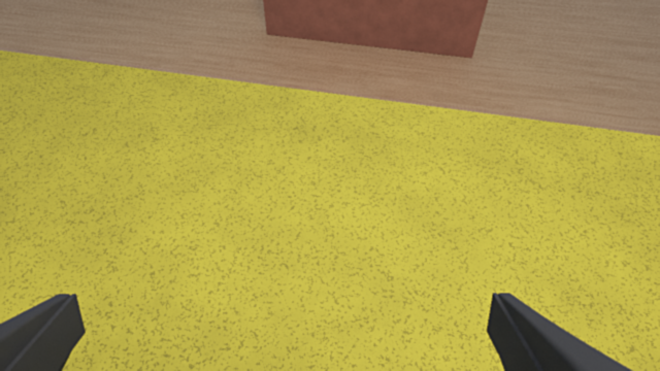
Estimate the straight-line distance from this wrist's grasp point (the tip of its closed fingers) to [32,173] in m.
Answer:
0.43

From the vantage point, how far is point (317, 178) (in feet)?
1.43

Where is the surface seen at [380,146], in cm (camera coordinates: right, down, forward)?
(5.3, -4.1, 46.7)

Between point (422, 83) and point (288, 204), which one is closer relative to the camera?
point (288, 204)

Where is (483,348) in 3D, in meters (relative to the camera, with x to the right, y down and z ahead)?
(0.111, 0.119, 0.322)

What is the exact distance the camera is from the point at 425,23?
68.52 inches

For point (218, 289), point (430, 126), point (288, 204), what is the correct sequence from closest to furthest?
point (218, 289) → point (288, 204) → point (430, 126)

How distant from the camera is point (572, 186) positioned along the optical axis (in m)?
0.43

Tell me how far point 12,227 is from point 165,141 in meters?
0.16

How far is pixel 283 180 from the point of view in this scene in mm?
433

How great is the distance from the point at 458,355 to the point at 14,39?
2.25 metres

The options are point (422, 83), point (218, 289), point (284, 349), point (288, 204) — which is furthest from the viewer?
point (422, 83)

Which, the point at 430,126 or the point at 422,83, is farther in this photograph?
the point at 422,83

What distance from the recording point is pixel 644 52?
1.86 m

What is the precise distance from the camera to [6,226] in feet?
1.29

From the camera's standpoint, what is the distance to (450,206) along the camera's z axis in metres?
0.41

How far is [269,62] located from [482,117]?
140.9 centimetres

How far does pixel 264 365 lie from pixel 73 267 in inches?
7.21

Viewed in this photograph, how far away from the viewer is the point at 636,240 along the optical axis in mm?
388

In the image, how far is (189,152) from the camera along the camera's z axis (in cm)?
45.9

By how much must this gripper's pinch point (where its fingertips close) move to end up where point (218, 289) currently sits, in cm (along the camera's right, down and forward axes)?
(-7.8, 4.9, 23.4)

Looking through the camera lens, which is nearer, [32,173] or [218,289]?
[218,289]

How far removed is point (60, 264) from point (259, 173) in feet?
0.61

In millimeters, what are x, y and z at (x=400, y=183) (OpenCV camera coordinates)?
(69, -2, 431)

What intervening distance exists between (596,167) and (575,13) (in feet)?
6.61

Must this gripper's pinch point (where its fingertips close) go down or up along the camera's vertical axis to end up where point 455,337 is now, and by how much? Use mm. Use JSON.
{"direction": "down", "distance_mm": 79}

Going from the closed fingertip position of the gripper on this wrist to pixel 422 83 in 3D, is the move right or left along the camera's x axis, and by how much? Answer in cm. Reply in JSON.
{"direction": "right", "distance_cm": 36.4}
